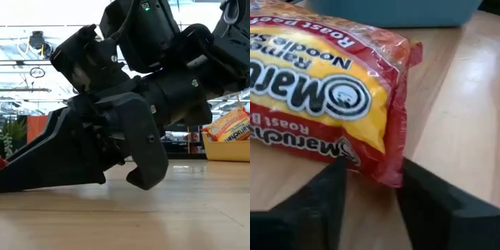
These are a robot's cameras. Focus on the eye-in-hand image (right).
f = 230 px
(1) closer to camera: point (350,232) or point (456,99)?
a) point (456,99)
b) point (350,232)
Solution: b
(2) When you look at this picture and think about how far things are from the camera, which would you say is nearer, point (393,238) or point (499,26)?
a) point (393,238)
b) point (499,26)
Solution: a
(3) Say the depth of the red-and-yellow Roast Beef noodle packet @ (277,76).
a) 14.9cm
b) 9.1cm
Solution: b
(4) Depth-wise, which is further back, point (441,111) or point (334,126)?
a) point (334,126)
b) point (441,111)
Solution: b
